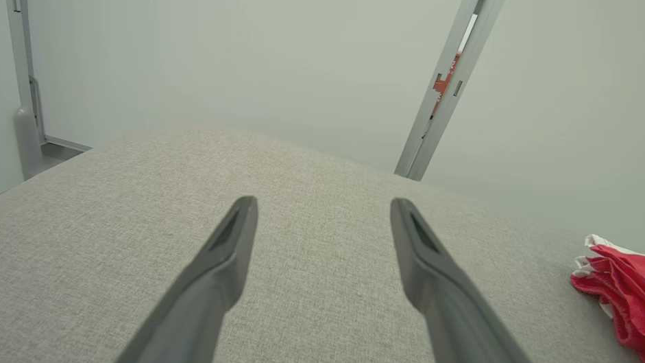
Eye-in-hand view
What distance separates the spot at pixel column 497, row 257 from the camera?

roughly 37 centimetres

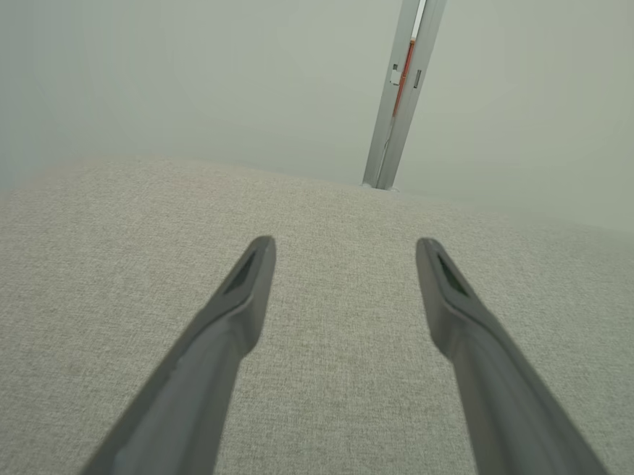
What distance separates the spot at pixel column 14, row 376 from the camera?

roughly 20 centimetres

